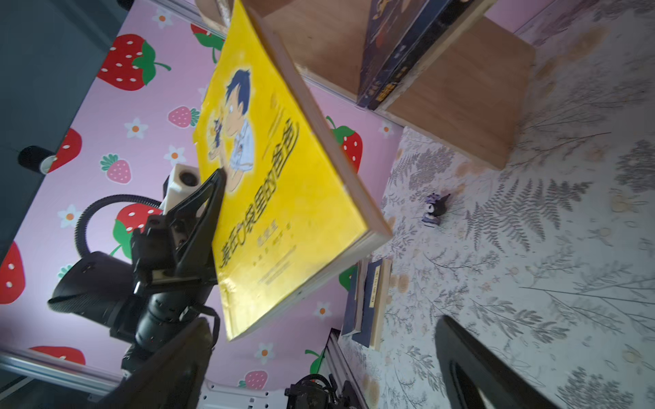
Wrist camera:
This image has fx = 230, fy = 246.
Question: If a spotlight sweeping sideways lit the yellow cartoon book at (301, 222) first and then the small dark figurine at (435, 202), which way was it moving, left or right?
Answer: right

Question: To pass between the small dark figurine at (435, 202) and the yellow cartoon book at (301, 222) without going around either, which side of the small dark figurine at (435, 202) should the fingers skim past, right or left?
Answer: left

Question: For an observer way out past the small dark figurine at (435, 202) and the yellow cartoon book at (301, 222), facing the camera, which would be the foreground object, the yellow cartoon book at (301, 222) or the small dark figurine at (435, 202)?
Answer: the small dark figurine

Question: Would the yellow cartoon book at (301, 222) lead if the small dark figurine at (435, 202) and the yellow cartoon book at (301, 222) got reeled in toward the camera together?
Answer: yes

